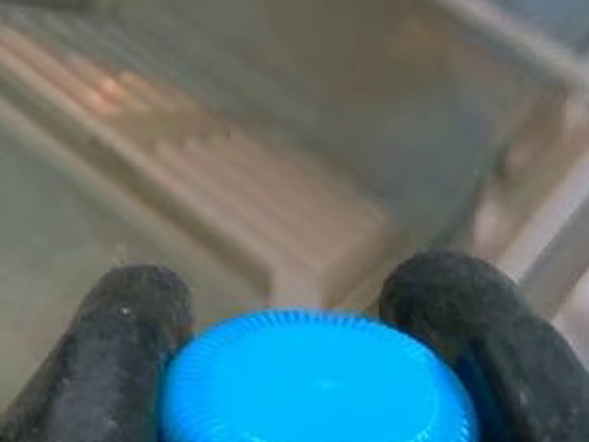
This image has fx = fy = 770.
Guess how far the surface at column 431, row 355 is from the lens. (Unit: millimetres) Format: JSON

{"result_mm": 78}

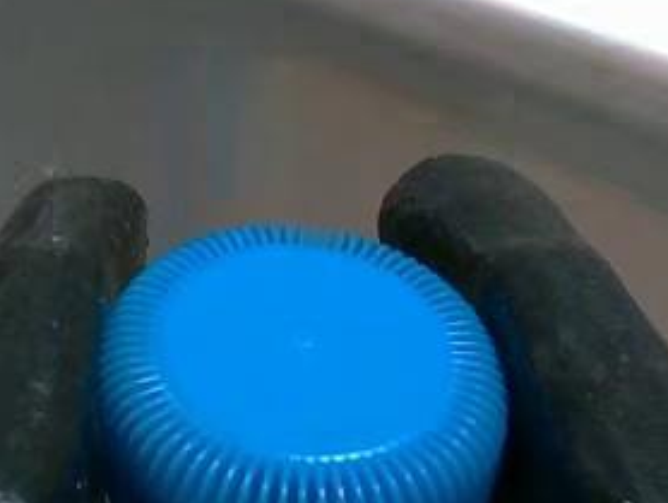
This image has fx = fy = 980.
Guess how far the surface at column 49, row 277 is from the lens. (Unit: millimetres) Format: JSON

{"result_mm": 71}

